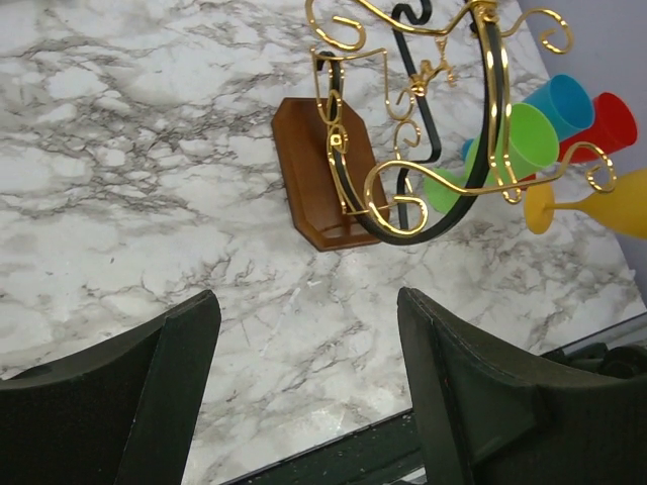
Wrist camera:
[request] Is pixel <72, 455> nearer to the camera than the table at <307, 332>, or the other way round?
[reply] pixel <72, 455>
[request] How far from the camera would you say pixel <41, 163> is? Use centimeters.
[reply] 40.4 cm
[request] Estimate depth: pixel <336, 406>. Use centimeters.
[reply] 44.9 cm
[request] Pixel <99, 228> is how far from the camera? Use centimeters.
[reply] 40.8 cm
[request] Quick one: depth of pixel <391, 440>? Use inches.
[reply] 18.2 in
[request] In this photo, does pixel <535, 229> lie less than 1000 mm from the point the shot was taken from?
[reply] yep
